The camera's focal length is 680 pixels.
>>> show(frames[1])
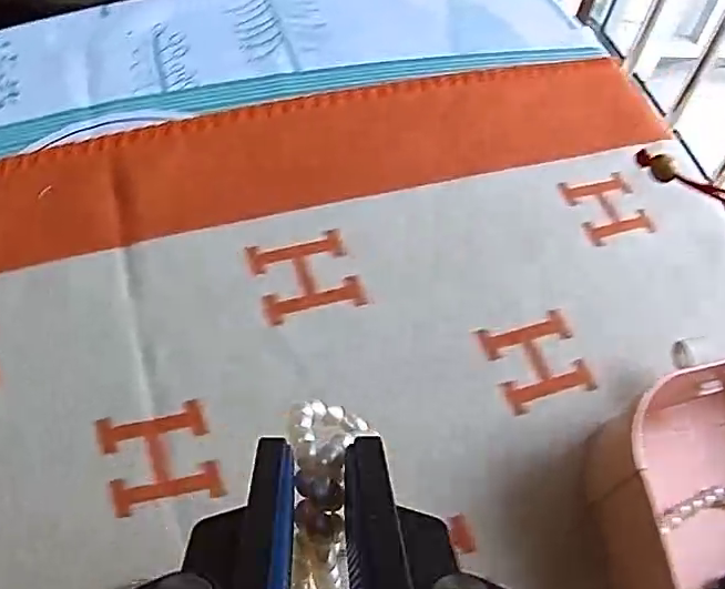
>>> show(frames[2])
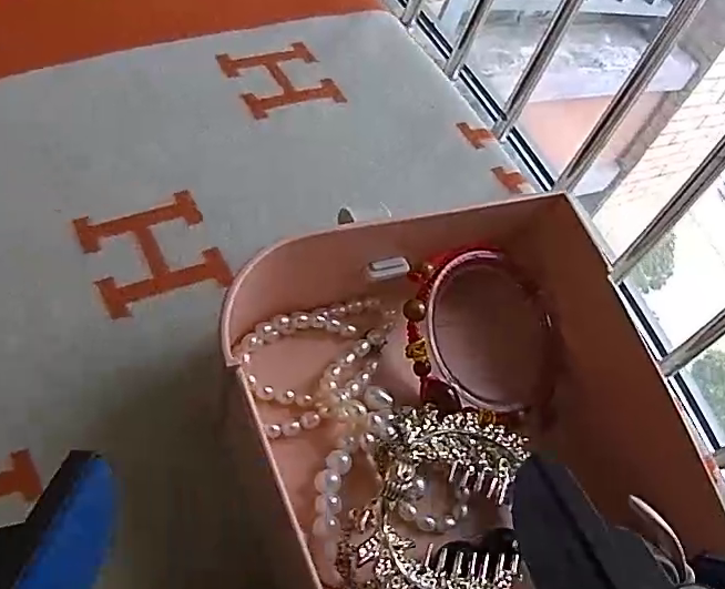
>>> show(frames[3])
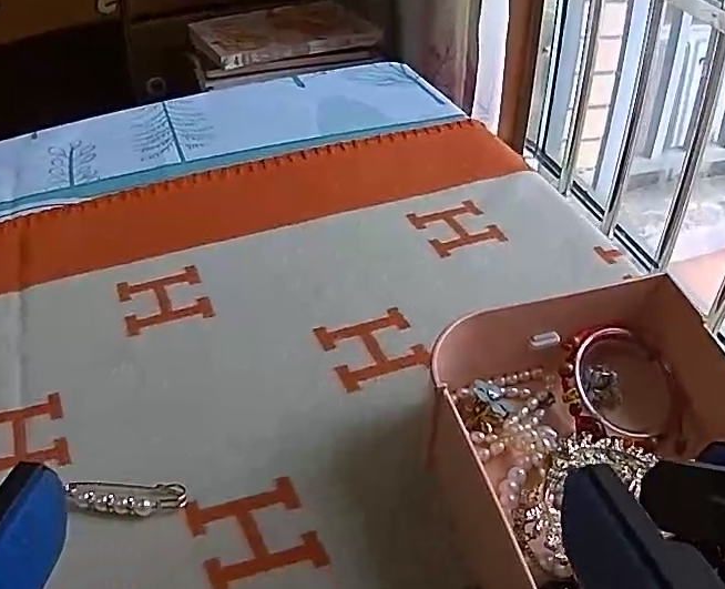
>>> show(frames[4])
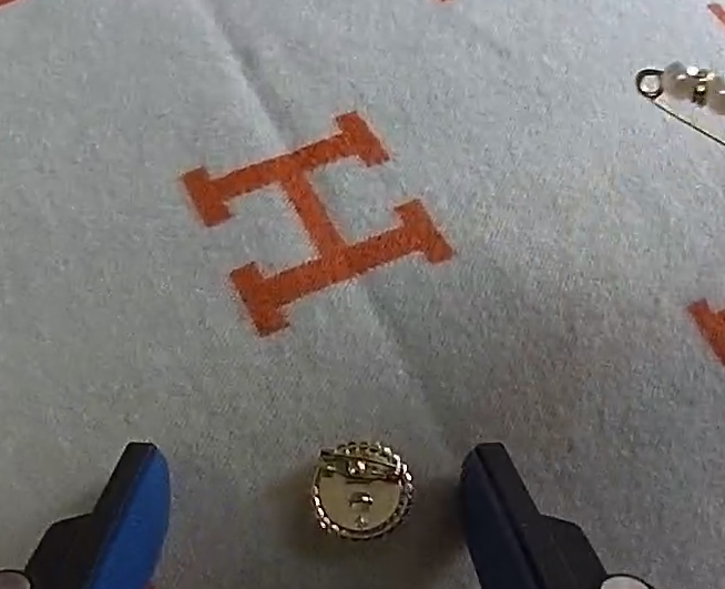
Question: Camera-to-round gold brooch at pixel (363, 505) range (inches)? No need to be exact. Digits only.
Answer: 5

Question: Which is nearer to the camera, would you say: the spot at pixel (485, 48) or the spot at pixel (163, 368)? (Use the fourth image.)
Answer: spot at pixel (163, 368)

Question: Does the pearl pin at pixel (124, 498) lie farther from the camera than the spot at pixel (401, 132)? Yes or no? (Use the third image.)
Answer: No

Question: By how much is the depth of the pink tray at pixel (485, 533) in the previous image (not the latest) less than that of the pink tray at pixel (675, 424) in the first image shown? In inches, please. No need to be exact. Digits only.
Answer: 3

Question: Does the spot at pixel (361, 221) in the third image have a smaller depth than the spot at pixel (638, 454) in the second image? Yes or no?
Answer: No

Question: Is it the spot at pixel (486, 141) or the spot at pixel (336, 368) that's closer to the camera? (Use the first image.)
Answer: spot at pixel (336, 368)

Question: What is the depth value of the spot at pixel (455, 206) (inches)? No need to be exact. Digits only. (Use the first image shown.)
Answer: 14

